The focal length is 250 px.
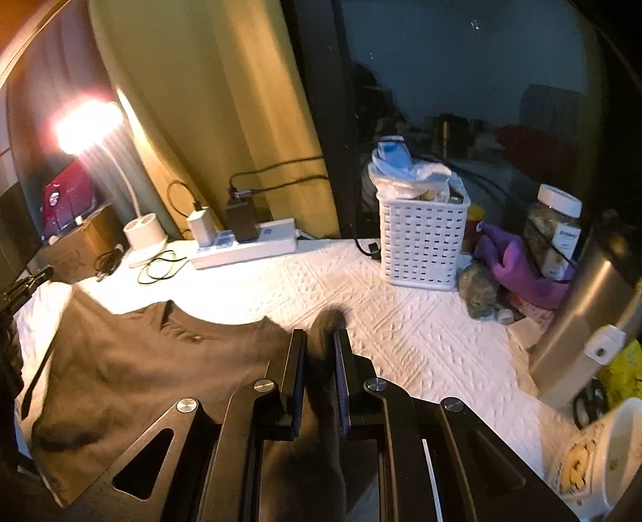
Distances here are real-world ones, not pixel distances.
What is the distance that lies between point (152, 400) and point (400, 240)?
0.327 metres

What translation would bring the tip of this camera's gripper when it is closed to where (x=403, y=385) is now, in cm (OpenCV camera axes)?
(7.5, 6.3, 7.0)

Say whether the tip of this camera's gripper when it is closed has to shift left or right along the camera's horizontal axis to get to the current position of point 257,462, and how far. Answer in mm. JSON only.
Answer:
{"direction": "left", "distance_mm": 17}

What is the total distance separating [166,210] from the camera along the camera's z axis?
438mm

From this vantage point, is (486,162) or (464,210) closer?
(464,210)

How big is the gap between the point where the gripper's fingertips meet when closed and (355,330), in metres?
0.134

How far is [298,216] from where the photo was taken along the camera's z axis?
387 millimetres

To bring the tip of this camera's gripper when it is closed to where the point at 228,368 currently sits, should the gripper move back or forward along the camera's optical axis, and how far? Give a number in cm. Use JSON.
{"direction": "forward", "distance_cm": 9.7}

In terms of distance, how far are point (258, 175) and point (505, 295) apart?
14.82 inches

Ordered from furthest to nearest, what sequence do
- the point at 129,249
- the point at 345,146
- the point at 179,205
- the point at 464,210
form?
the point at 129,249
the point at 179,205
the point at 345,146
the point at 464,210

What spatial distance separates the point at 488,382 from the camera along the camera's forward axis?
17.7cm

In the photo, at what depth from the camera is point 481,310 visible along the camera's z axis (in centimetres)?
22.6

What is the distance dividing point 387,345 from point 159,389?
25.3 cm

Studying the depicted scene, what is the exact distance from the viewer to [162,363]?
243 millimetres

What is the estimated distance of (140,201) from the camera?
0.414 metres

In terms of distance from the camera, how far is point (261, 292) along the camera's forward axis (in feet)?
1.066

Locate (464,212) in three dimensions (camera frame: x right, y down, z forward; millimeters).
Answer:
(143, -62, 210)

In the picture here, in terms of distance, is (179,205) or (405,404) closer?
(405,404)

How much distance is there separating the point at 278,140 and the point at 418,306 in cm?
27.1

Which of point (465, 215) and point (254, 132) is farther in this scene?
point (254, 132)

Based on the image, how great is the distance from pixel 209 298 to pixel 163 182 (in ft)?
0.800

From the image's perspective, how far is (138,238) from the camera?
434 mm

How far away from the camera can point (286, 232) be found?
386 mm

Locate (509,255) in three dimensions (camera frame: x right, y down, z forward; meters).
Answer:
(0.200, -0.021, 0.205)

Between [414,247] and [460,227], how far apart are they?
0.184ft

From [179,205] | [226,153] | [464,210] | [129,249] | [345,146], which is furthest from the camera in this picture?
[129,249]

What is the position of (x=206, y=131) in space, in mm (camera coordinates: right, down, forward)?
(-176, -224, 308)
